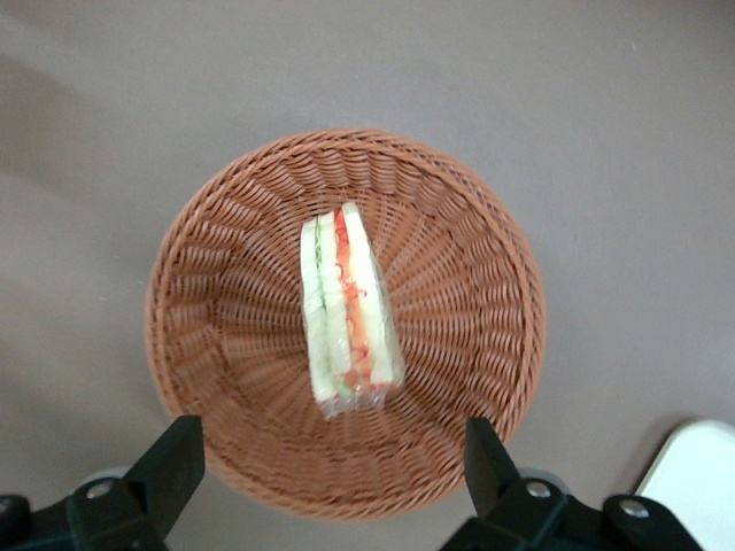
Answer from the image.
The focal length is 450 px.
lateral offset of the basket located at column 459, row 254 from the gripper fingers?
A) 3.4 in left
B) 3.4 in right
B
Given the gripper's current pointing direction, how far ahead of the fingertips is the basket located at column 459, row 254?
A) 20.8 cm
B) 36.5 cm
A
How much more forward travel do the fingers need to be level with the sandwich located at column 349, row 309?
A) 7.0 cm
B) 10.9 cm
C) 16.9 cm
B
